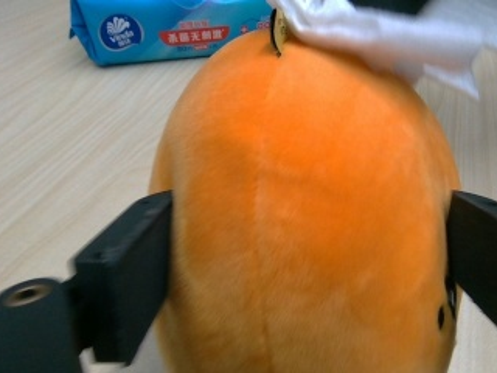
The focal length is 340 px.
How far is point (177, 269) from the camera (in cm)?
7.6
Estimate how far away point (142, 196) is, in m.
0.200
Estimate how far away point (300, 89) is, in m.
0.075
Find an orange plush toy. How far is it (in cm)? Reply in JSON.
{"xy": [303, 163], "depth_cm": 7.0}
